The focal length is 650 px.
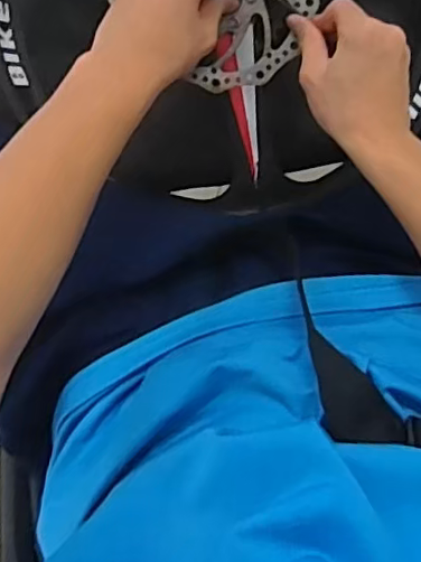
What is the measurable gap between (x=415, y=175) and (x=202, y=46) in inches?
6.79

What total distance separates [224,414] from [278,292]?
0.304 ft

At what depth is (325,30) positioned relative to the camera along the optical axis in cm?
45.4

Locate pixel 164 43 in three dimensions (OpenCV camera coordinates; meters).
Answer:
(-0.030, -0.150, 0.397)

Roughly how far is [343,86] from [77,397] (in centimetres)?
27.8

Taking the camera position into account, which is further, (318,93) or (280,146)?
(280,146)

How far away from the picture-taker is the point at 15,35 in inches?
22.27

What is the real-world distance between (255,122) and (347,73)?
0.160 metres

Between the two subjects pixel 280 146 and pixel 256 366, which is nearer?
pixel 256 366

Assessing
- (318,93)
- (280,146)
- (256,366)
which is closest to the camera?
(256,366)

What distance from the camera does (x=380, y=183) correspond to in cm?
42.4

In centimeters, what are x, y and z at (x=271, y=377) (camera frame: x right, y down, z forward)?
(3.6, 5.3, 38.6)

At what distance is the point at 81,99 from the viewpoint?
0.377 m

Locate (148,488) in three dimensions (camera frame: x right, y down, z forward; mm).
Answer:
(-29, 101, 358)

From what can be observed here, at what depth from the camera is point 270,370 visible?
0.390m

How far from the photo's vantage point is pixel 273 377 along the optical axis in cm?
38.6

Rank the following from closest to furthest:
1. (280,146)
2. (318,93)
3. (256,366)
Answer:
(256,366), (318,93), (280,146)

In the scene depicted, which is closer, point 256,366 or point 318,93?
point 256,366

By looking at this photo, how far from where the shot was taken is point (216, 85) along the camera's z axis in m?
0.520

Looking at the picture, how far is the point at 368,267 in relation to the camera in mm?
484

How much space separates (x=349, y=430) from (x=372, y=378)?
36 mm

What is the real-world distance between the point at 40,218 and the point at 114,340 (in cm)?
16.4

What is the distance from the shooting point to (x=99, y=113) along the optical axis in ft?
1.224
